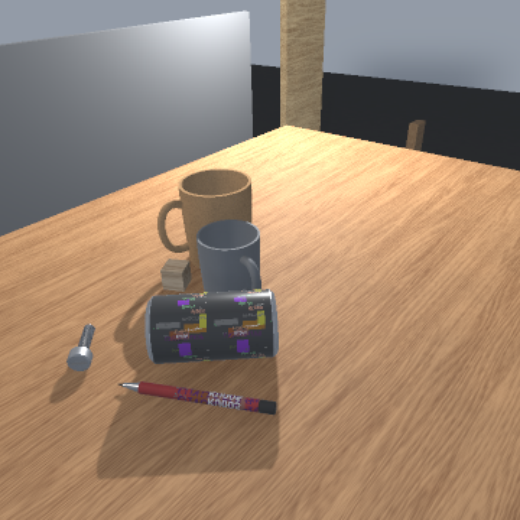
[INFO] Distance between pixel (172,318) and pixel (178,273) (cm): 13.3
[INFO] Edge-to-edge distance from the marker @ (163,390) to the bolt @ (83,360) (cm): 4.0
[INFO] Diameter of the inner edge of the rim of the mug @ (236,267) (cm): 6.6
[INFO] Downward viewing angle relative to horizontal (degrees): 32
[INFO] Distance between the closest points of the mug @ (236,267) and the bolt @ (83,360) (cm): 12.9
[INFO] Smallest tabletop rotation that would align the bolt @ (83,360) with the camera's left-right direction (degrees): 84
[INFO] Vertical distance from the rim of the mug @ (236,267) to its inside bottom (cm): 7.3
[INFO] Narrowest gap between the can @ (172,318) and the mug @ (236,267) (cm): 1.1
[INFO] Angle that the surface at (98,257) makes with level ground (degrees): 0
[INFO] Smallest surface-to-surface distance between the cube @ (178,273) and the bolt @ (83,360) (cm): 10.3
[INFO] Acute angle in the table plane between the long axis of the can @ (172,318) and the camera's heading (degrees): 87
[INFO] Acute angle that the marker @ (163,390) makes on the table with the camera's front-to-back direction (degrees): 78
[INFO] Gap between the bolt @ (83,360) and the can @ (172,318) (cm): 6.0
